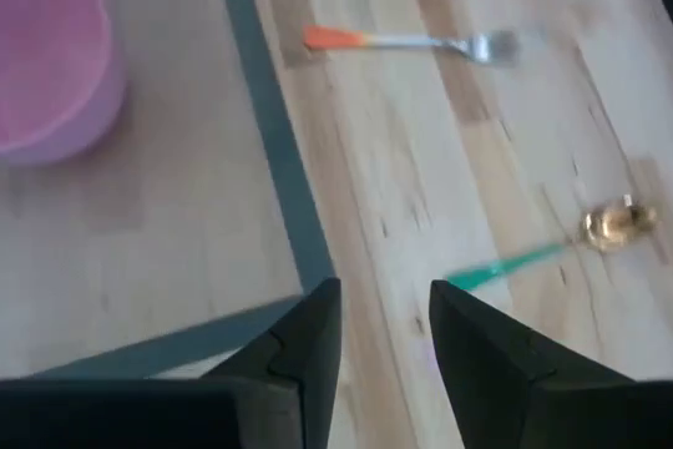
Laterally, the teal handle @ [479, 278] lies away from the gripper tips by nine centimetres right.
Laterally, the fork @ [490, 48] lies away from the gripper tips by eleven centimetres right.
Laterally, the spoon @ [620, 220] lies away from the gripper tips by twenty centimetres right.
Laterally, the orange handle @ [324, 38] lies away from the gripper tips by three centimetres left.
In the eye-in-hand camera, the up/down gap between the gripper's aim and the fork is eight centimetres up.
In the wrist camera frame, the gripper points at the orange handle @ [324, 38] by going up.
